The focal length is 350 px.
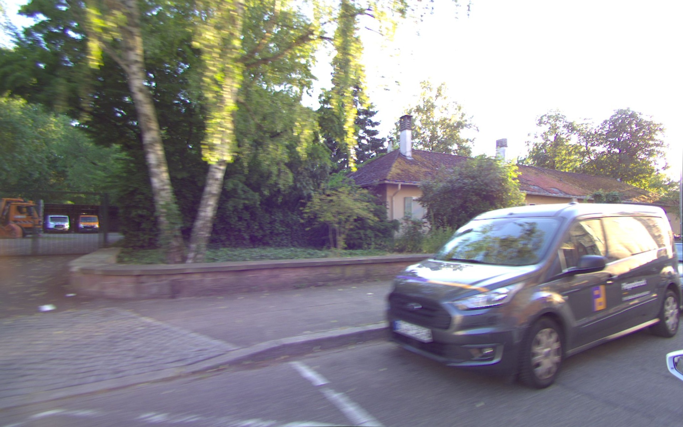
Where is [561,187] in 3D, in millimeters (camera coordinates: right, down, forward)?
(16332, -2085, 26309)

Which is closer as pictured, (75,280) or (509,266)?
(509,266)

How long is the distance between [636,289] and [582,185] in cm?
2982

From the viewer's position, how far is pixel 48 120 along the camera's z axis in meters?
26.4

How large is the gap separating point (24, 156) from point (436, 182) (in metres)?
27.1

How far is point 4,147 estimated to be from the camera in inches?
923

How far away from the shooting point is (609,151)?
133ft

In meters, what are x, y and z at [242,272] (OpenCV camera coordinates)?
(-1.94, 1.03, 6.69)

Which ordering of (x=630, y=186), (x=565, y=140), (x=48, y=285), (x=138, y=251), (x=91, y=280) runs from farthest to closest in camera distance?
(x=565, y=140), (x=630, y=186), (x=138, y=251), (x=48, y=285), (x=91, y=280)

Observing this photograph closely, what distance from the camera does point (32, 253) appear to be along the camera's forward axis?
11153 millimetres

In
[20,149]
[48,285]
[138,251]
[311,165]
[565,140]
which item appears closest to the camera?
[48,285]

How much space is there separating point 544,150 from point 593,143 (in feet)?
24.6

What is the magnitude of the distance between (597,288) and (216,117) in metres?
5.28

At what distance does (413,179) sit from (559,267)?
47.8 ft

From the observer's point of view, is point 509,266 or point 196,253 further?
point 196,253

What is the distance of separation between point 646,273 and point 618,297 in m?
0.77

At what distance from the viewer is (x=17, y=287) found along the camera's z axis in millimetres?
6356

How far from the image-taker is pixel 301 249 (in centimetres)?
1205

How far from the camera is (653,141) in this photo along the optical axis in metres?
38.3

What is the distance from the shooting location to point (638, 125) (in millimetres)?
39012

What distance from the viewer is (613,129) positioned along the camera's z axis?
1571 inches

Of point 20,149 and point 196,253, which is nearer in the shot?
point 196,253

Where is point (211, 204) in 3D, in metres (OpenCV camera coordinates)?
(-2.82, -0.23, 7.41)
